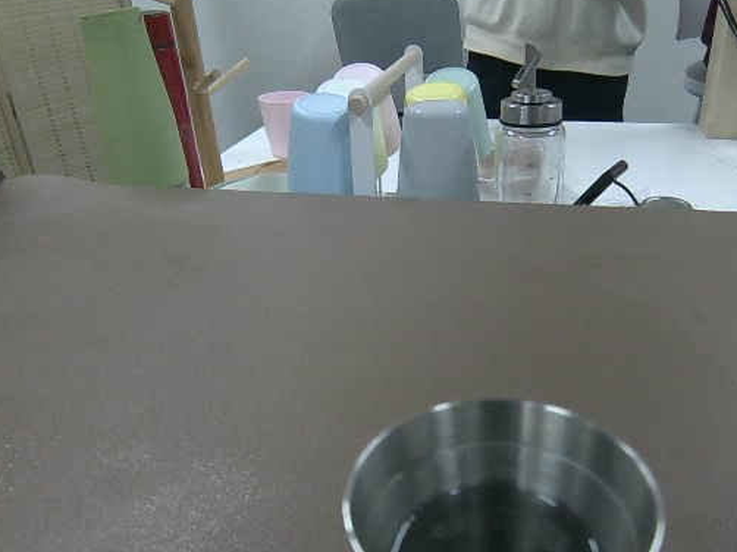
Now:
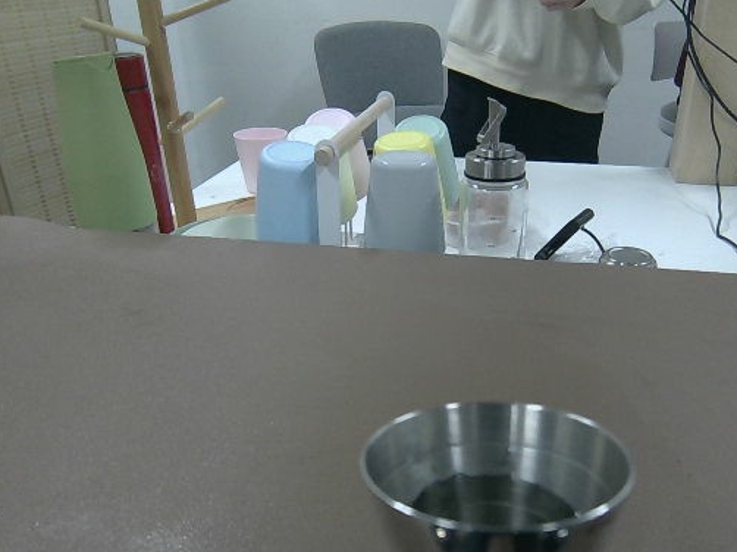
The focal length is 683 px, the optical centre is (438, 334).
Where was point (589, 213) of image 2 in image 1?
[623, 165]
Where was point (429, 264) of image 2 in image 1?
[466, 212]
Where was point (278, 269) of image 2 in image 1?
[315, 218]
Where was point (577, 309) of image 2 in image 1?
[622, 249]
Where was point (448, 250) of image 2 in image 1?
[484, 199]
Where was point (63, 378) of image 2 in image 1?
[111, 321]
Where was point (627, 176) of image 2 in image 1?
[657, 133]
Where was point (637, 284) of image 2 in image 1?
[682, 225]
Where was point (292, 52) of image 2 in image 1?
[309, 22]
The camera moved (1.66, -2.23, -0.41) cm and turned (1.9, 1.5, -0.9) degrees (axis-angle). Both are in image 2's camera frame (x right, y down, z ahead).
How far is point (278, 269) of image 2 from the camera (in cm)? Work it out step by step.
Match in image 1: (315, 218)
Lens distortion: small
Without the rotation = (315, 218) rotated by (-1.9, -1.5, 0.9) degrees = (299, 239)
Parallax in y = 239 - 269 = -30 px
Pixels from centre = 239 - 334 = -95 px
Depth = (focal length · move down - pixels from centre · move ahead) / parallax = (683 · (-2.23) - (-95) · (-0.41)) / (-30) = (-1523.09 - 38.95) / (-30) = -1562.04 / (-30) = 52.1 cm
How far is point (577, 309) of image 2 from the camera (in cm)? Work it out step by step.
Match in image 1: (622, 249)
Lens distortion: small
Without the rotation = (622, 249) rotated by (-1.9, -1.5, 0.9) degrees = (603, 275)
Parallax in y = 275 - 309 = -34 px
Pixels from centre = 275 - 334 = -59 px
Depth = (focal length · move down - pixels from centre · move ahead) / parallax = (683 · (-2.23) - (-59) · (-0.41)) / (-34) = (-1523.09 - 24.19) / (-34) = -1547.28 / (-34) = 45.5 cm
